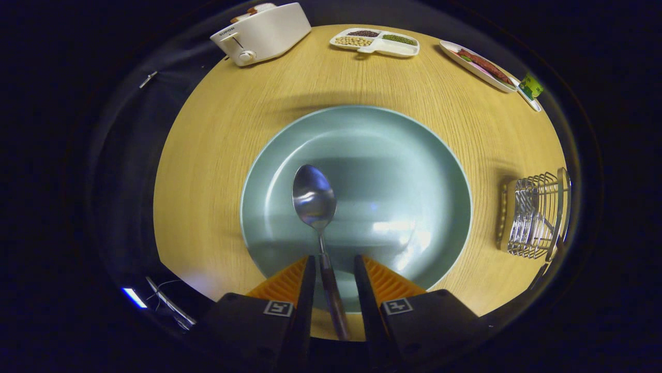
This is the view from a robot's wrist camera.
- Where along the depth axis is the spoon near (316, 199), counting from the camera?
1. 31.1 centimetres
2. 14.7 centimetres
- 2. 14.7 centimetres
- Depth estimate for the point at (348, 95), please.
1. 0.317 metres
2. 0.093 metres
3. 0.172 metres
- 3. 0.172 metres
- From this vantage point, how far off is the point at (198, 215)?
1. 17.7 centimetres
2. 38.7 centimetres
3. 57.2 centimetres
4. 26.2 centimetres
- 1. 17.7 centimetres
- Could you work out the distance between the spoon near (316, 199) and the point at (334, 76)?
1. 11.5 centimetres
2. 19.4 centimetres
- 2. 19.4 centimetres
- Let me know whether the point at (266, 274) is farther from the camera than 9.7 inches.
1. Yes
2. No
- 2. No
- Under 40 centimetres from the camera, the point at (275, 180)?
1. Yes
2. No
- 1. Yes
